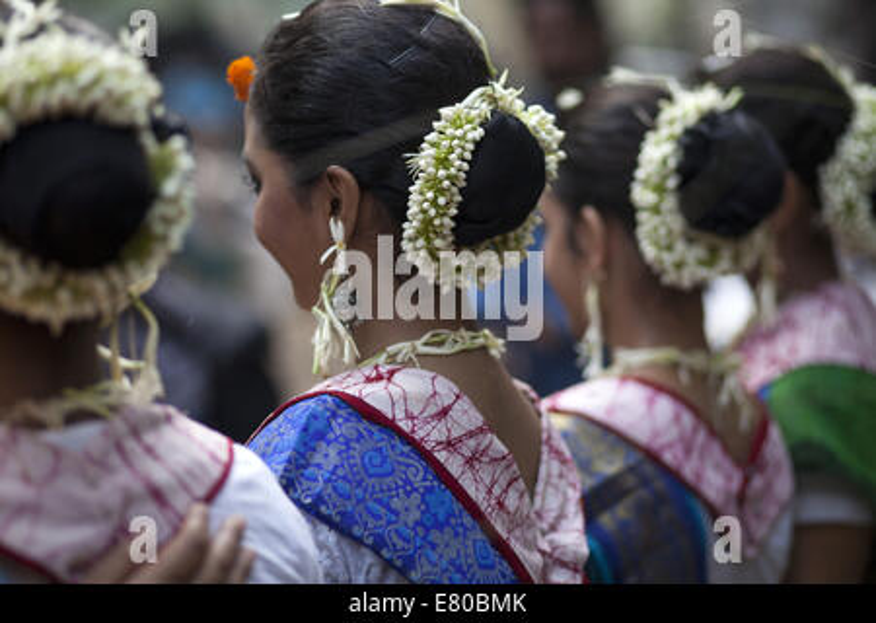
depth check: the string of white flowers at (452, 180) vs the floral hair ornament at (664, 201), which is farther
Answer:
The floral hair ornament.
Give me the range from the camera to point (614, 483). (Unit: feet)
Answer:
4.4 ft.
How far is the dangling earring at (335, 306) from me, looking through this camera? (Unit: feet)
Answer:
3.7 ft.
Distance from camera: which is greater, point (651, 236) or point (769, 109)?
Answer:
Point (769, 109).
